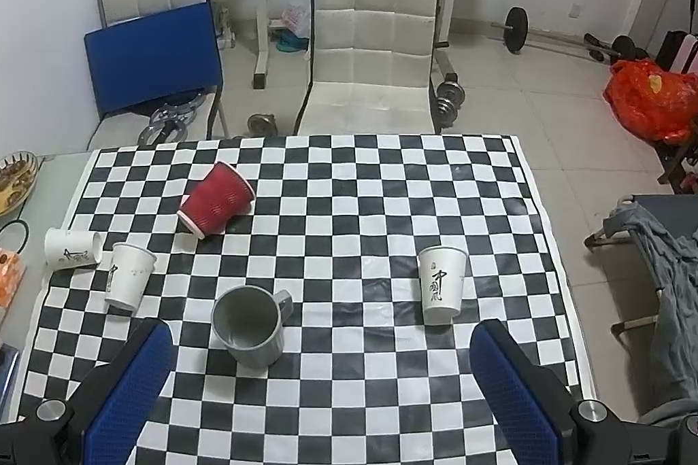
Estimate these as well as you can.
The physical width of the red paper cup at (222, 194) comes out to 7.5 cm.
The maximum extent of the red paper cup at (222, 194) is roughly 11.6 cm.
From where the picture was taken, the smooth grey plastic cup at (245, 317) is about 52.5 cm away.
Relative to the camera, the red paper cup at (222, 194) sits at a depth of 64.5 cm.
